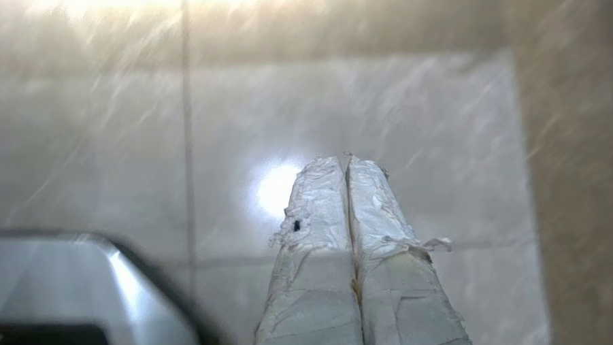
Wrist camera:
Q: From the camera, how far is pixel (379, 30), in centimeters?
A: 74.9 centimeters
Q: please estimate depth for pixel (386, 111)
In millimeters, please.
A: 722 millimeters
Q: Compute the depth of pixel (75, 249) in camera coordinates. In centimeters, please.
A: 43.7 centimeters
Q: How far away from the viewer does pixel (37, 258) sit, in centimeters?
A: 43.2 centimeters
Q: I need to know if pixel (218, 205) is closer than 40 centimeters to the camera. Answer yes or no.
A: no
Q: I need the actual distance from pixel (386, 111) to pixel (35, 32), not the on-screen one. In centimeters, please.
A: 59.7 centimeters
